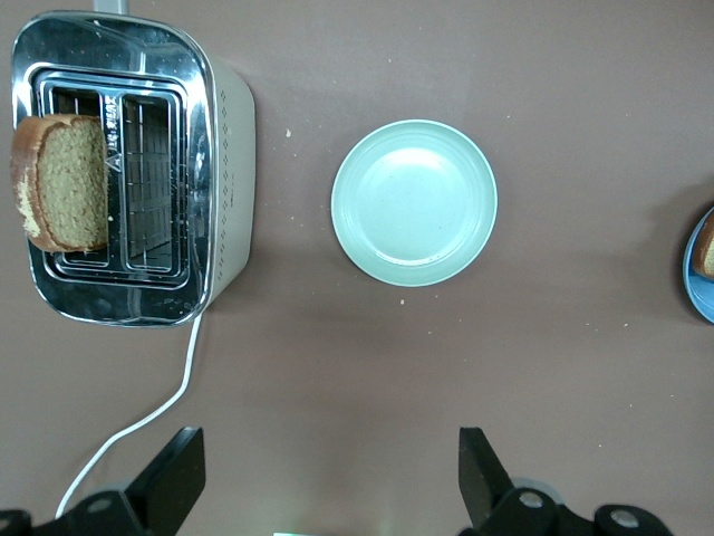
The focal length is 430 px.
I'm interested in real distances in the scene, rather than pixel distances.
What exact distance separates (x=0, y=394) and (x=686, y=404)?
3.158 feet

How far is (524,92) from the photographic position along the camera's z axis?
509mm

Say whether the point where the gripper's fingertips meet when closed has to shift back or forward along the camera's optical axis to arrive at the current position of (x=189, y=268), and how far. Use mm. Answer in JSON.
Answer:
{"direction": "forward", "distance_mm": 199}

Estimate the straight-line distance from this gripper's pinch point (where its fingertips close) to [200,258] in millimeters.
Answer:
246

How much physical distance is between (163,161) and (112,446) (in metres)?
0.444

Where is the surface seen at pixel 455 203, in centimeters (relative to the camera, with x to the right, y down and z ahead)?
(11.6, -8.5, 53.0)

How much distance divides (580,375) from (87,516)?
25.03 inches

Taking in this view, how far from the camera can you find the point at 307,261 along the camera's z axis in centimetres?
55.0

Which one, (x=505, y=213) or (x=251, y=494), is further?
(x=251, y=494)

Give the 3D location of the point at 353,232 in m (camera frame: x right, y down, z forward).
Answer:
(-0.009, -0.049, 0.531)

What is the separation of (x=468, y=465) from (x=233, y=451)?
1.834ft

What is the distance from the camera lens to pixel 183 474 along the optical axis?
13.3cm

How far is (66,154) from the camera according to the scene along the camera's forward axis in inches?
12.57

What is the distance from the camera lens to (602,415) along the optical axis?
0.624 metres

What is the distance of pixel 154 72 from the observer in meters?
0.321

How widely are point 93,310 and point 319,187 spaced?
0.276 metres

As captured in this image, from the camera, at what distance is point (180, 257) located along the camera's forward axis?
359mm

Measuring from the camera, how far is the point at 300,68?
1.618 feet

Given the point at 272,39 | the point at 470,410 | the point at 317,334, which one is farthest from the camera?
the point at 470,410

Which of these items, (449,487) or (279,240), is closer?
(279,240)

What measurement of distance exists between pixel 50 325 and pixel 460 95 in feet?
1.944

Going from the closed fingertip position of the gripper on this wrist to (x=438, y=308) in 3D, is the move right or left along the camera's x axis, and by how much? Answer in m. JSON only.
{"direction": "right", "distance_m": 0.114}

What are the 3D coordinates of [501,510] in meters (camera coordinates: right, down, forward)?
(0.033, 0.056, 0.101)

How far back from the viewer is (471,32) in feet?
1.610

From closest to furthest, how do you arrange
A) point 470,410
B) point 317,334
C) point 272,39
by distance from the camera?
point 272,39 → point 317,334 → point 470,410

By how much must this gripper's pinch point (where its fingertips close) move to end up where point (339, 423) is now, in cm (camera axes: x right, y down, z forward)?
(-1.9, 15.1, 44.5)

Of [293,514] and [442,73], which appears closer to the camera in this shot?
[442,73]
